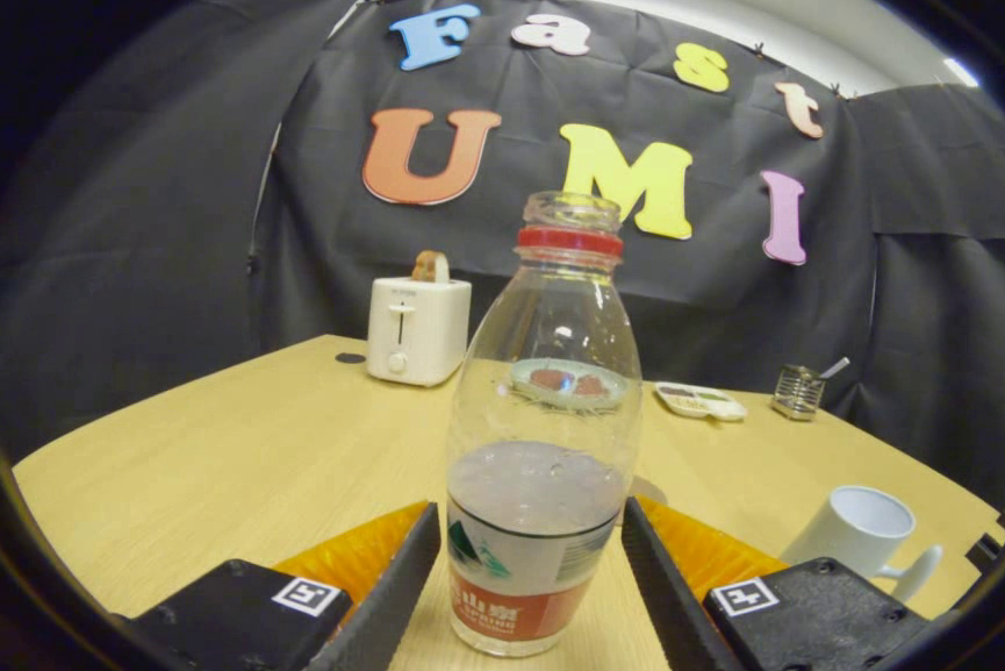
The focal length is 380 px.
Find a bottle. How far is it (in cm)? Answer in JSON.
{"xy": [538, 437], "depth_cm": 10.4}
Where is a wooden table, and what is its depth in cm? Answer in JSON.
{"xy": [242, 461], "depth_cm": 25.6}
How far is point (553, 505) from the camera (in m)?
0.104
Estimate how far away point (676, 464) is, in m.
0.393
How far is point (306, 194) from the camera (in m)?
0.708
